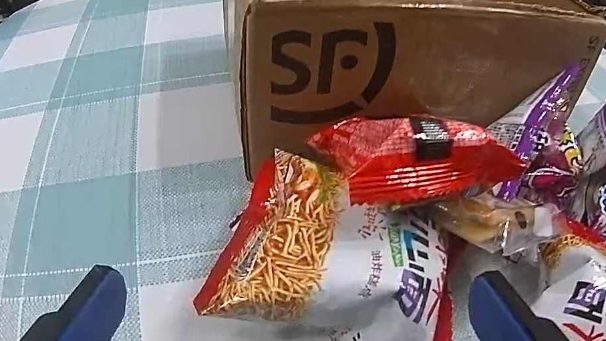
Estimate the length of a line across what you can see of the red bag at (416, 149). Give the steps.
True size ≈ 4.2 cm
Edges: (416, 117), (417, 203)
Size in the image = sqrt((417 - 416)^2 + (203 - 117)^2) = 86 px
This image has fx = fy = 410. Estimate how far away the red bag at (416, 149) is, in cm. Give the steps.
Distance from the camera = focal length * true size / size in the image = 410 * 4.2 / 86 = 20.0 cm
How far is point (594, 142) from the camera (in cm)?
25.9
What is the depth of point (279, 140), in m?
0.259
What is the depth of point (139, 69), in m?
0.432
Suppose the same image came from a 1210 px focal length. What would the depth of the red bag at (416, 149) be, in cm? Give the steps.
Distance from the camera = focal length * true size / size in the image = 1210 * 4.2 / 86 = 59.1 cm
